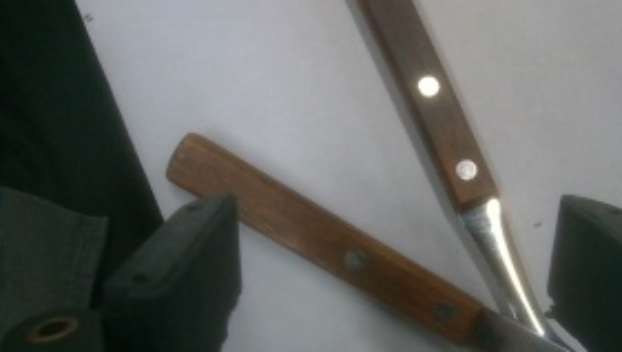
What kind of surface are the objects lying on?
They are lying on a plain, pale white or grey surface.
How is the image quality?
Grainy and slightly soft
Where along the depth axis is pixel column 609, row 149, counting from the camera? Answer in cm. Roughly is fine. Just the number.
14
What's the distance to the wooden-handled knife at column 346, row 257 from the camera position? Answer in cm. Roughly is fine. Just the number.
14
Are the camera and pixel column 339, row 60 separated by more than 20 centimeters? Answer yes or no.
No.
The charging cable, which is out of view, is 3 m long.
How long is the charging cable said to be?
3 m
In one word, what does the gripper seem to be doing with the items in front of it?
Grasping
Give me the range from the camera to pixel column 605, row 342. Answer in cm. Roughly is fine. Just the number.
8
